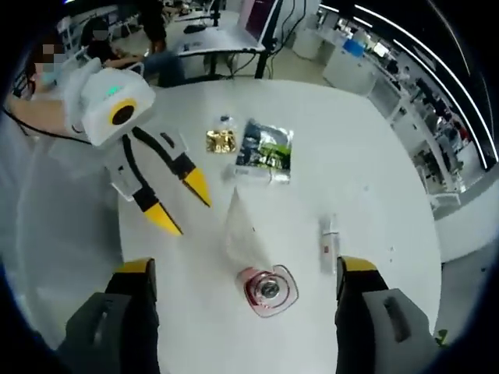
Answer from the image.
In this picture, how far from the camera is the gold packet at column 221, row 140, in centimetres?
about 35.7 centimetres

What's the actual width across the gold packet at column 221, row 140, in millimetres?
about 63 millimetres

